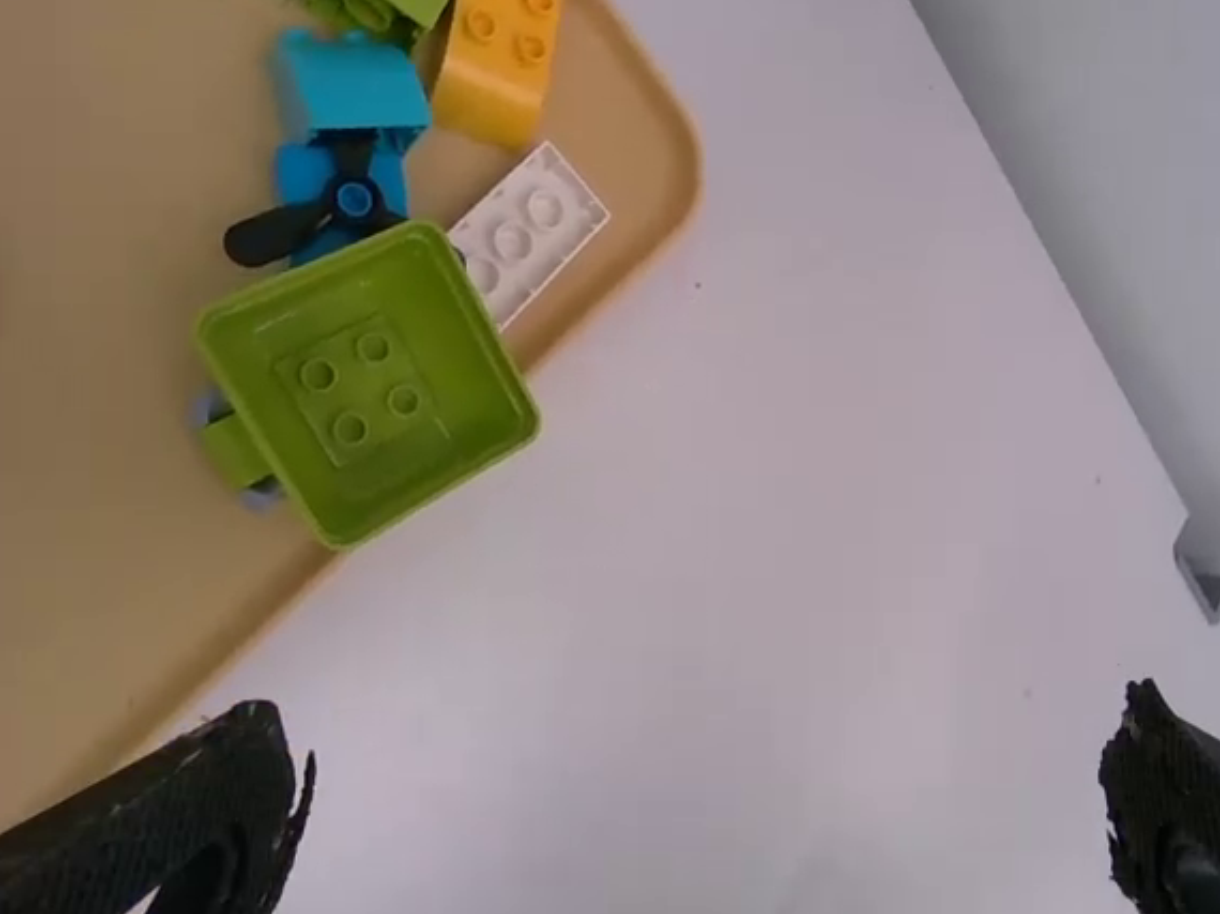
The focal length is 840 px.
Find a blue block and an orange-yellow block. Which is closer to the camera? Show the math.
Blue block: pixel (352, 82), depth ~ 22.3 cm
Orange-yellow block: pixel (504, 35), depth ~ 25.4 cm
Comparison: 22.3 < 25.4
Closer: blue block
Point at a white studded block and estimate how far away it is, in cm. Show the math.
Location: (540, 215)
Endpoints: (488, 196), (559, 270)
Apparent size = sqrt((559 - 488)**2 + (270 - 196)**2) = 103 px
Real size ~ 3.2 cm
Distance = focal length * real size / apparent size = 840 * 3.2 / 103 = 26.1 cm
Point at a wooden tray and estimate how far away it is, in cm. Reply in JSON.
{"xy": [131, 574], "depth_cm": 21.5}
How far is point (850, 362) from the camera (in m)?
0.35
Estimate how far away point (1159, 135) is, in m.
0.38
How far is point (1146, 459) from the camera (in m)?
0.47
